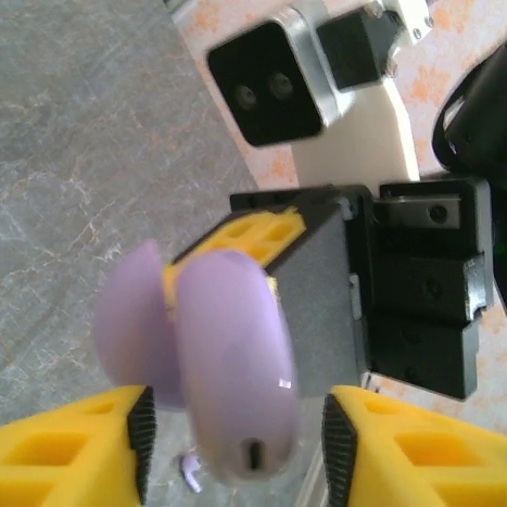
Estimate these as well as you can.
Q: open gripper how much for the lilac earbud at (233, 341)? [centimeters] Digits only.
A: 2.0
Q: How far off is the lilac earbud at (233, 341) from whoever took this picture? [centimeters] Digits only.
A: 7.2
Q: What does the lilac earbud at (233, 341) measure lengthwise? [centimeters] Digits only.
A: 4.3
